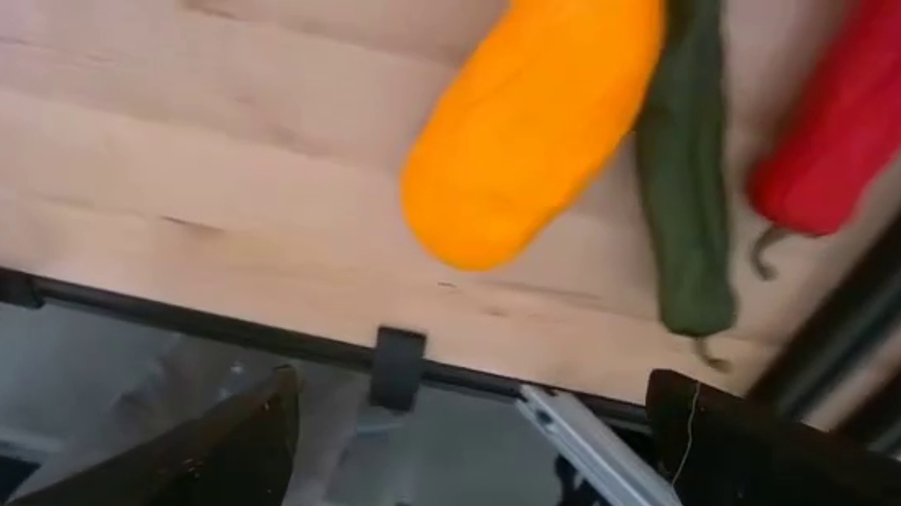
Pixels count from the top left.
Would the gripper have to move left or right to meet the dark green chilli at (690,180)? Tell me briefly. Answer: The dark green chilli at (690,180) is positioned to the gripper's right.
Would the gripper have to move left or right to meet the red chilli at (852,113)? Tell me briefly. Answer: The red chilli at (852,113) is positioned to the gripper's right.
Estimate the camera's range to the dark green chilli at (690,180). Tell me briefly. Answer: The distance from the camera to the dark green chilli at (690,180) is 175 millimetres.
